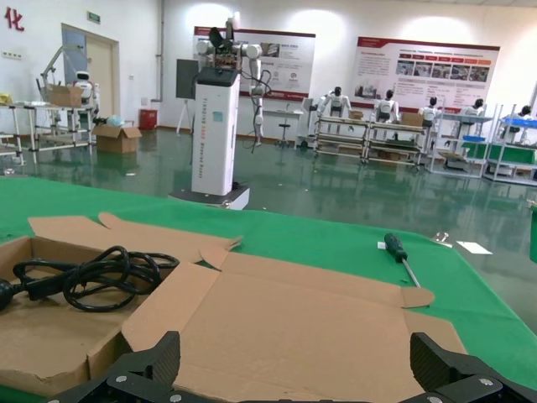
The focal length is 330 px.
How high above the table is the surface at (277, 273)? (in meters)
0.054
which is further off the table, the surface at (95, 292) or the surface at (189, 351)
surface at (189, 351)
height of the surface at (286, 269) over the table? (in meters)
0.055
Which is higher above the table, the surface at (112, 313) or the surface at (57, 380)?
surface at (57, 380)
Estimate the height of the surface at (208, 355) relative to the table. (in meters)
0.045
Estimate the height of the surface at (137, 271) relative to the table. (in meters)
0.057
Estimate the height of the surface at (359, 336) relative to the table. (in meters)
0.046
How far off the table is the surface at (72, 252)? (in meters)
0.034
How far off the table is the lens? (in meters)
0.269
